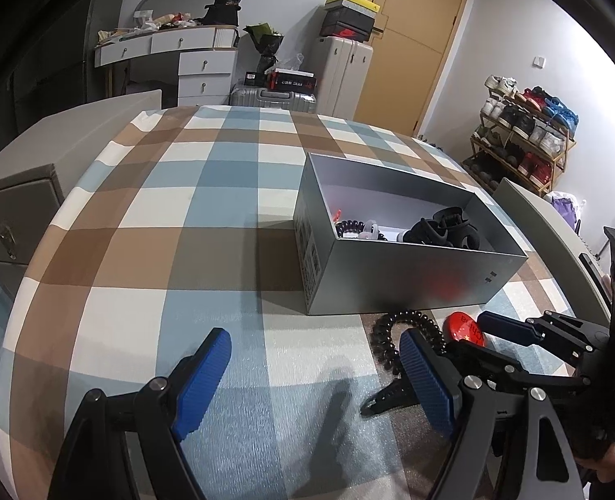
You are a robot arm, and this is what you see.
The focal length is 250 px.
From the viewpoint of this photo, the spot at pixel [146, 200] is 204 millimeters away.
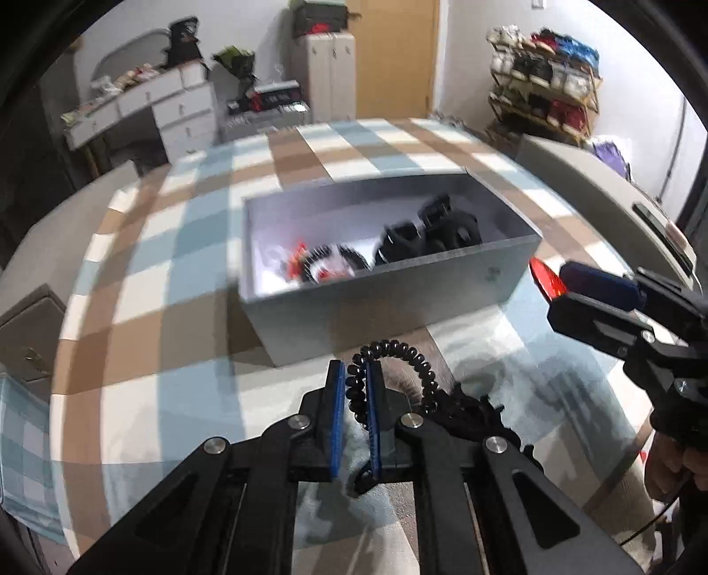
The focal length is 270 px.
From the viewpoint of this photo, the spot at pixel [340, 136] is 422 millimeters away.
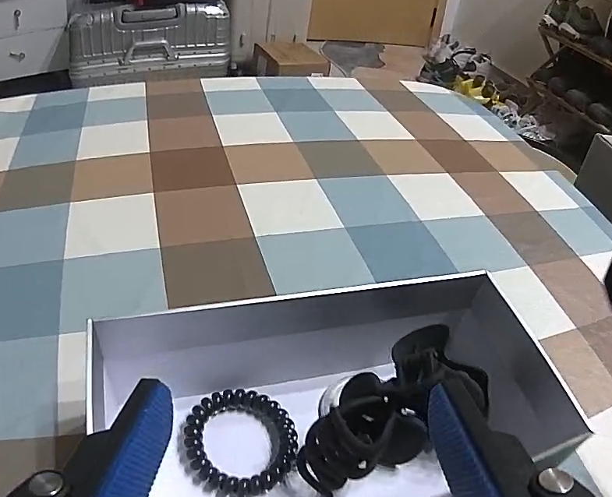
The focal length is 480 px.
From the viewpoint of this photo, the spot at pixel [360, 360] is 234 millimeters away.
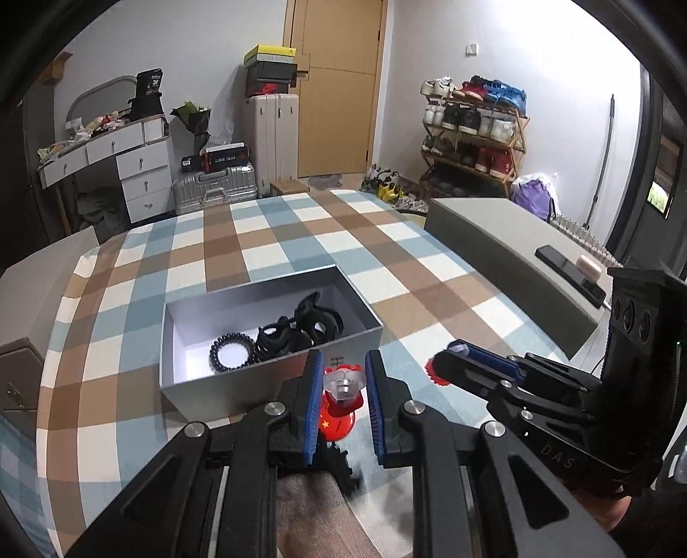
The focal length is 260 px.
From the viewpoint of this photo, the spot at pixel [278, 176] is 1548 millimeters away.
